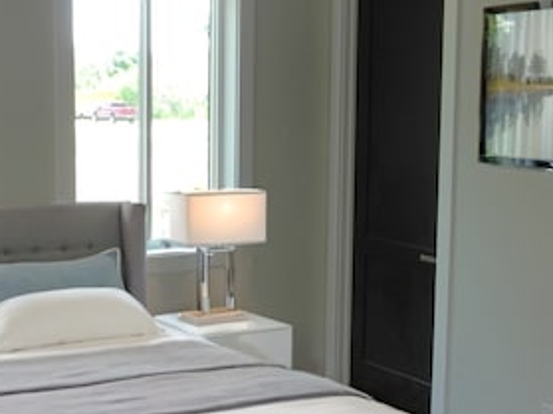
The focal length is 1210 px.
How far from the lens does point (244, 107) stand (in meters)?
5.68

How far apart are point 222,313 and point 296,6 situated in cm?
153

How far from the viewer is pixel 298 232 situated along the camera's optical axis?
5.93 metres

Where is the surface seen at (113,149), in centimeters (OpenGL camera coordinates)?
(-73, 26, -548)

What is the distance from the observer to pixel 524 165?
189 inches

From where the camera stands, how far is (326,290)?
5.98 meters

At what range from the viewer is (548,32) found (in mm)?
4651

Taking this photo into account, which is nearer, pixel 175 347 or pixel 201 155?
pixel 175 347

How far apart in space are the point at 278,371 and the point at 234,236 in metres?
1.17

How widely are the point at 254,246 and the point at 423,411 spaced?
1.12 m

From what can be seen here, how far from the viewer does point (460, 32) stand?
513cm

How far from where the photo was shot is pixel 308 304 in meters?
5.98

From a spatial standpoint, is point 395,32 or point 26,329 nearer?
point 26,329

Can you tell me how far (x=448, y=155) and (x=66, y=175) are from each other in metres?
1.65

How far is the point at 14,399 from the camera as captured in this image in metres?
3.77

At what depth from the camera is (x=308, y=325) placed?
598cm

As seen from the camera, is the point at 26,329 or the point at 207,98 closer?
the point at 26,329

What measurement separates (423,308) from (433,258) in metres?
0.25

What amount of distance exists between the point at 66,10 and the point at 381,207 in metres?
1.71

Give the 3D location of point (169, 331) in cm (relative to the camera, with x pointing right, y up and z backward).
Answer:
(-44, -52, -497)

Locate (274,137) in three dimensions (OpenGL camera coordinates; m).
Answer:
(-0.01, 0.33, -5.81)
